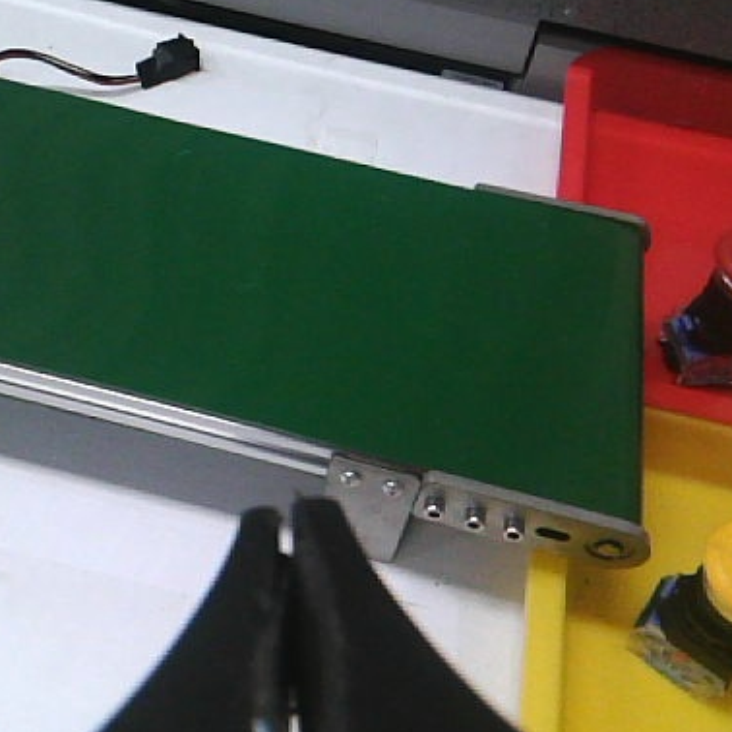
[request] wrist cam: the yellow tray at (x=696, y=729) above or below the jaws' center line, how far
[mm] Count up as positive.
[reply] -196
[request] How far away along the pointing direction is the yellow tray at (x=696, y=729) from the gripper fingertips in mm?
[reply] 183
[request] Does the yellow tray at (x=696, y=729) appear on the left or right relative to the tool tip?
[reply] right
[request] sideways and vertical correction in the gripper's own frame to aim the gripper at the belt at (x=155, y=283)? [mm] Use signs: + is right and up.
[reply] [-55, -49]
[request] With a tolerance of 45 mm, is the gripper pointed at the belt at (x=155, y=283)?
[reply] no
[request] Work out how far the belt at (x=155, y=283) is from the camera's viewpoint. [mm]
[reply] 378
